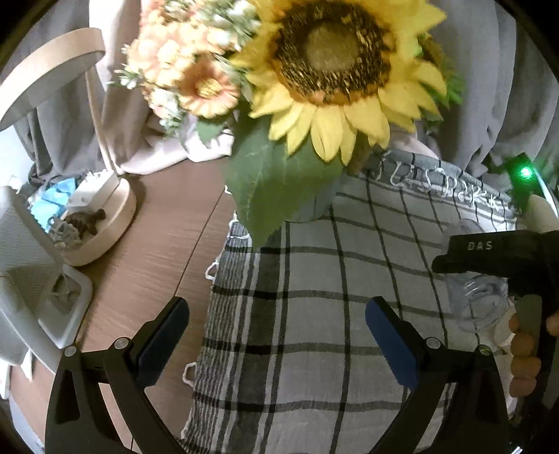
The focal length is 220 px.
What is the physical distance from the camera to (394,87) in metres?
0.065

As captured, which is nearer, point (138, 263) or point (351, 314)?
point (351, 314)

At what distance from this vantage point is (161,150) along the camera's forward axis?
35.2 centimetres

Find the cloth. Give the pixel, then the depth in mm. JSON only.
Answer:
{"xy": [314, 349], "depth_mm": 165}

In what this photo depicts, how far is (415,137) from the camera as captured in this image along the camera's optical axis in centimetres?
31.3

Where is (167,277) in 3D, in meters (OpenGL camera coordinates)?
(-0.124, -0.045, -0.216)

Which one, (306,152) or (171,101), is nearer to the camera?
(171,101)

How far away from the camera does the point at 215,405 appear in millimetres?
131

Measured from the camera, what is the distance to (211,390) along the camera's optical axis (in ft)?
0.458

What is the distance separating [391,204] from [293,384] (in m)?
0.269

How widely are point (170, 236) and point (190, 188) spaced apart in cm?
9.9

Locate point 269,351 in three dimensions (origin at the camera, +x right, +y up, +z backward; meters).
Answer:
(-0.006, -0.097, -0.165)

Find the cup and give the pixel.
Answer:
(478, 297)

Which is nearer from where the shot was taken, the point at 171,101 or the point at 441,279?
the point at 171,101

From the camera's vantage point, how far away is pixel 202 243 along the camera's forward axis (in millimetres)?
245

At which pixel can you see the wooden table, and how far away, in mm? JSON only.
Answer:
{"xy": [153, 265], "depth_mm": 225}

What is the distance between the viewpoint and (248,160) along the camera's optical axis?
130 millimetres

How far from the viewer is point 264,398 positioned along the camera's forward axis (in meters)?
0.138

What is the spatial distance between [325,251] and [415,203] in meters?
0.192

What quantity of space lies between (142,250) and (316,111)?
257 mm
